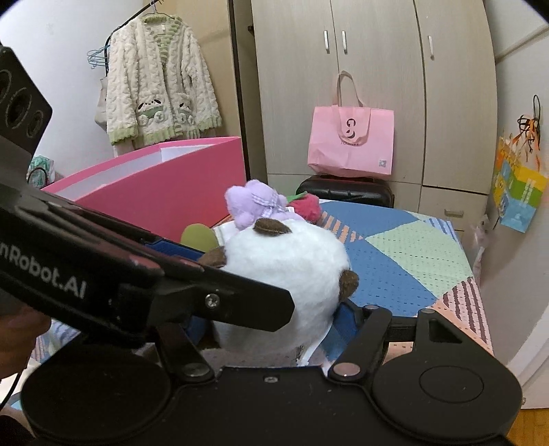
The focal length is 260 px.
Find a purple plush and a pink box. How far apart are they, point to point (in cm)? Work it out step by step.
Purple plush: pixel (252, 202), depth ~ 24.1 cm
Pink box: pixel (163, 188), depth ~ 26.1 cm
Offset across the image ~ 10.3 cm
Depth offset = 26.1 - 24.1 = 2.0 cm
Total distance = sqrt(offset across the image**2 + depth offset**2) = sqrt(10.3**2 + 2.0**2) = 10.5 cm
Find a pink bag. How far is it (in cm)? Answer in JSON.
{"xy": [351, 140], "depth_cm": 85.2}
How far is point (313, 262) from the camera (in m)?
0.104
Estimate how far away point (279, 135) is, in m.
1.063
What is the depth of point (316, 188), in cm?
91.3
